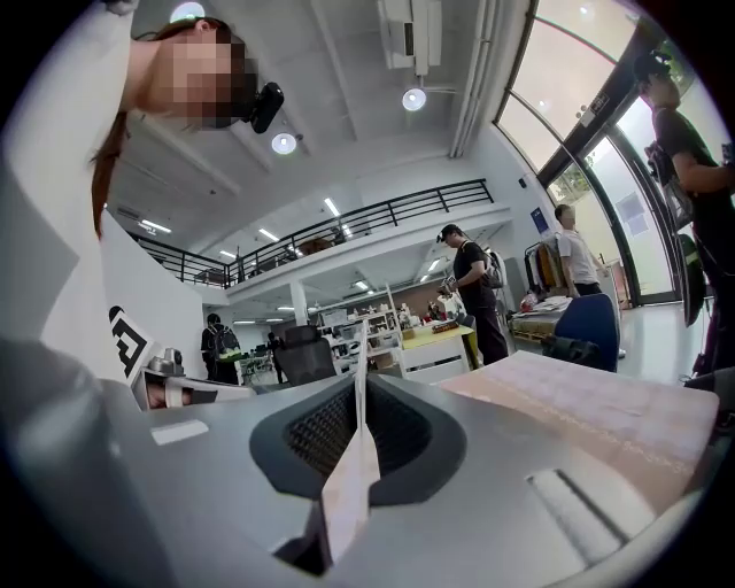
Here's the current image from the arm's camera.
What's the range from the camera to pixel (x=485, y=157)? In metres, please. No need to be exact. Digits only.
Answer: 3.26
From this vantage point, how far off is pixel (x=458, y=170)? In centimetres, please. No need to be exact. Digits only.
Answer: 393
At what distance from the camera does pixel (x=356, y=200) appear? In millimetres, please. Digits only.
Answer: 6170
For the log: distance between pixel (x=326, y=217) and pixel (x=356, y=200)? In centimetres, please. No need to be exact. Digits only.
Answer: 153
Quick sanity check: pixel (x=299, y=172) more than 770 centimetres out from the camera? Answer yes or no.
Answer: no
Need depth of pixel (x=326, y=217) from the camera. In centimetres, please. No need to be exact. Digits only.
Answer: 690
